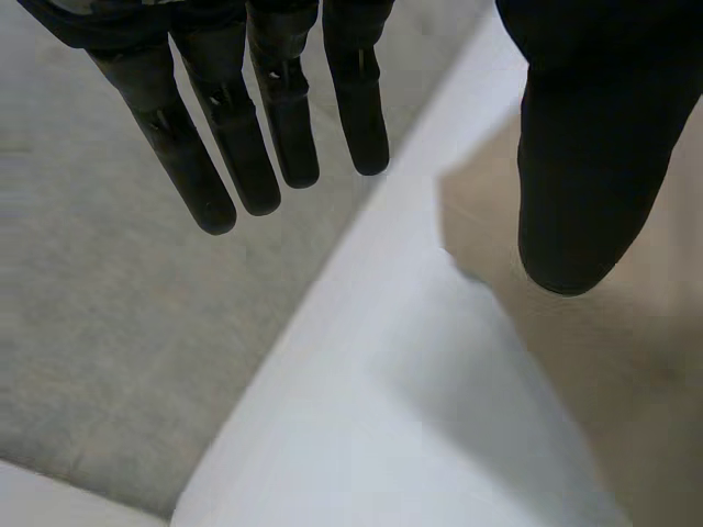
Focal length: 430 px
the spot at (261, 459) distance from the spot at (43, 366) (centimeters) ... 30
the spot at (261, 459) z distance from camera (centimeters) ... 44
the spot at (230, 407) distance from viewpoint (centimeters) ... 59
